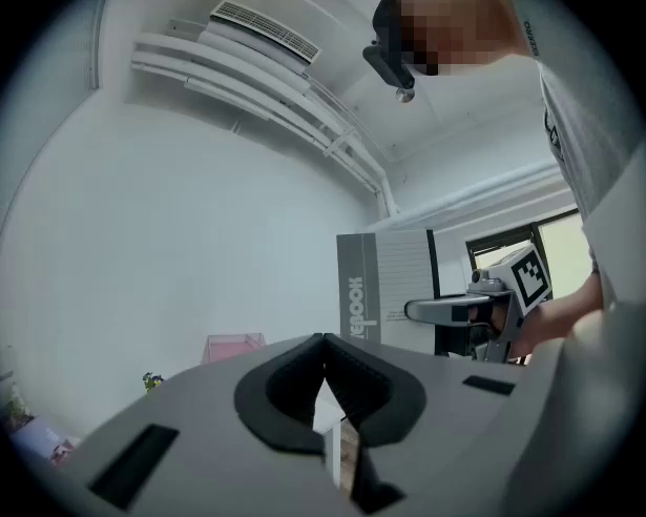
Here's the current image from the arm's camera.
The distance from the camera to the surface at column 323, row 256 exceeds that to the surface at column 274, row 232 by 0.27 m.
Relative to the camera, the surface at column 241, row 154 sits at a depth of 1.03 m.
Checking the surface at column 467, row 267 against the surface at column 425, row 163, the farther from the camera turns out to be the surface at column 425, row 163.
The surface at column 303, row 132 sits 1.18 m from the camera.
